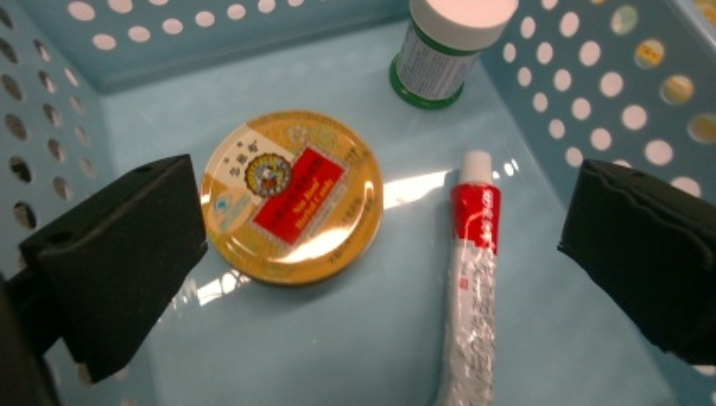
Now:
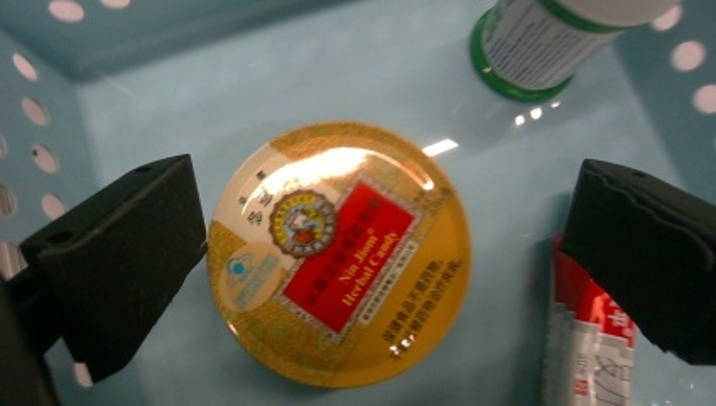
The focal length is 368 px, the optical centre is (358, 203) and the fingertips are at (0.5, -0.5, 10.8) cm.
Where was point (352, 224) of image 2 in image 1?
[302, 175]
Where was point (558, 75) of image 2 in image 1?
[444, 88]
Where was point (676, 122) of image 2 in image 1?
[528, 121]
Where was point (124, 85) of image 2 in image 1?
[137, 97]
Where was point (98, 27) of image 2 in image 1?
[122, 56]
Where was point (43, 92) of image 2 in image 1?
[81, 95]
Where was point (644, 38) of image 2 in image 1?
[502, 67]
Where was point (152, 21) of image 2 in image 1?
[162, 53]
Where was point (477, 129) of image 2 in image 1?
[397, 126]
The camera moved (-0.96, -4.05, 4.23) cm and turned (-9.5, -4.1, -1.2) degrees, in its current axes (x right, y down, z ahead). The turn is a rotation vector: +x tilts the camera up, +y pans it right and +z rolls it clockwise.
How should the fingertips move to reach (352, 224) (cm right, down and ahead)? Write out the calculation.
In image 1: (302, 175)
Lens distortion: small
With the camera's turn undone = (302, 175) rotated by (9.5, 4.1, 1.2) degrees = (329, 112)
Disparity in y = 112 - 224 = -112 px
Pixels from centre = 112 - 203 = -91 px
Depth = (focal length * move down - pixels from centre * move ahead) / disparity = (368 * (-4.05) - (-91) * 4.23) / (-112) = (-1490.4 - (-384.93)) / (-112) = -1105.47 / (-112) = 9.9 cm
Right of the camera = (x - centre x) * depth / focal length = (352 - 358) * 9.9 / 368 = -0.2 cm
Down from the camera = (y - centre y) * depth / focal length = (224 - 203) * 9.9 / 368 = 0.6 cm
Offset = (right, down, depth) - fingertips = (-0.2, 0.6, 9.9) - (0.5, -0.5, 10.8) = (-0.7, 1.1, -0.9) cm
Would the fingertips close on that exact spot? yes
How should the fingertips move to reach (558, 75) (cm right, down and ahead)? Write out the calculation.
In image 1: (444, 88)
Lens distortion: small
With the camera's turn undone = (444, 88) rotated by (9.5, 4.1, 1.2) degrees = (483, 16)
Disparity in x = 483 - 558 = -75 px
Pixels from centre = 483 - 358 = 125 px
Depth = (focal length * move right - pixels from centre * move ahead) / disparity = (368 * (-0.96) - 125 * 4.23) / (-75) = (-353.28 - 528.75) / (-75) = -882.03 / (-75) = 11.8 cm
Right of the camera = (x - centre x) * depth / focal length = (558 - 358) * 11.8 / 368 = 6.4 cm
Down from the camera = (y - centre y) * depth / focal length = (75 - 203) * 11.8 / 368 = -4.1 cm
Offset = (right, down, depth) - fingertips = (6.4, -4.1, 11.8) - (0.5, -0.5, 10.8) = (5.9, -3.6, 1.0) cm
Would the fingertips close on that exact spot? no
